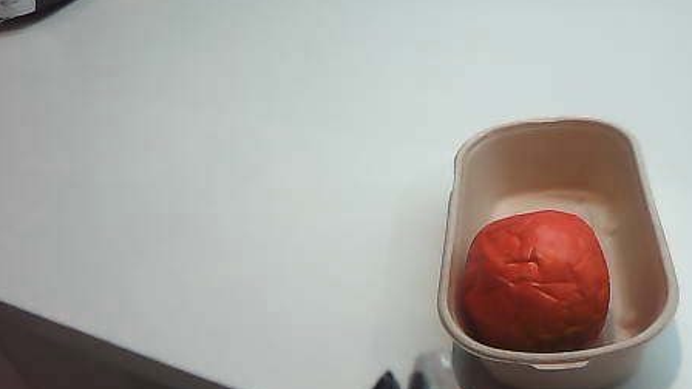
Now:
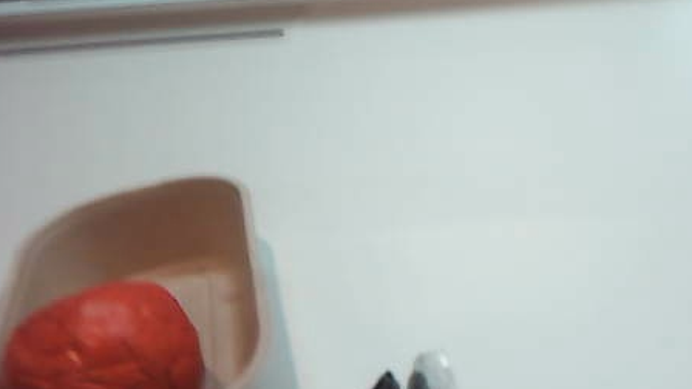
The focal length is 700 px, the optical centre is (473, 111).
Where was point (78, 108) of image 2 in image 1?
[462, 24]
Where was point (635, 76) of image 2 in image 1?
out of view
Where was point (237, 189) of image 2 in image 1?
[628, 139]
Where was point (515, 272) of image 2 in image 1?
out of view
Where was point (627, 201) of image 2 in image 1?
out of view
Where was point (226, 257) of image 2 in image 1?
[602, 192]
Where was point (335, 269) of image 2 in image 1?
out of view
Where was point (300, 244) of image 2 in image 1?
[669, 196]
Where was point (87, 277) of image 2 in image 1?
[496, 185]
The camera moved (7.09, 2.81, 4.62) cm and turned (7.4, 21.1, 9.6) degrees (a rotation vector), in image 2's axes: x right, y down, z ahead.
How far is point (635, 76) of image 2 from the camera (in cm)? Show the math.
In image 1: out of view, so can't triangulate
Estimated depth ~ 57.4 cm
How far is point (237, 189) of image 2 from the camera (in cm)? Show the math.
In image 1: (628, 139)
Lens distortion: small
With the camera's turn undone = (628, 139) rotated by (-7.4, -21.1, -9.6) degrees = (378, 225)
Parallax in x = 378 - 237 = 141 px
Pixels from centre = 378 - 473 = -95 px
Depth = (focal length * move right - pixels from centre * move ahead) / parallax = (700 * 7.09 - (-95) * 4.62) / 141 = (4963 - (-438.9)) / 141 = 5401.9 / 141 = 38.3 cm
